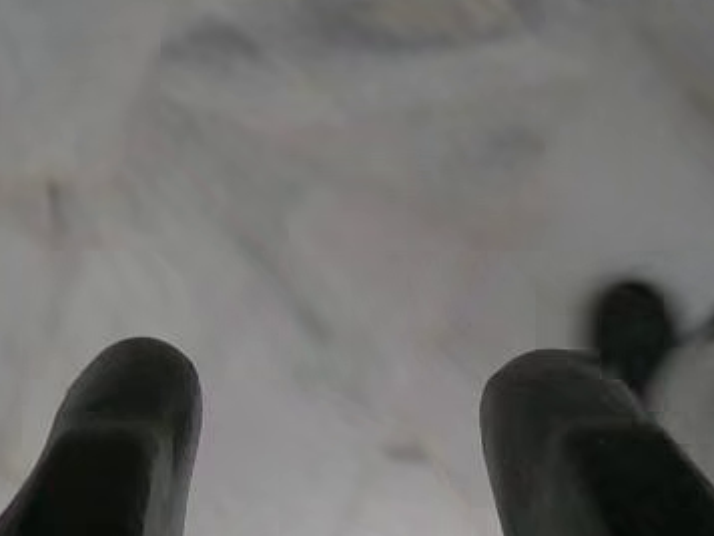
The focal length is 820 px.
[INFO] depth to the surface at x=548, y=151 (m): 0.64
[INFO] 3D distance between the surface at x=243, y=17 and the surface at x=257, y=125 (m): 0.09
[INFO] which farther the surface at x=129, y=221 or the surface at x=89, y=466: surface at x=129, y=221
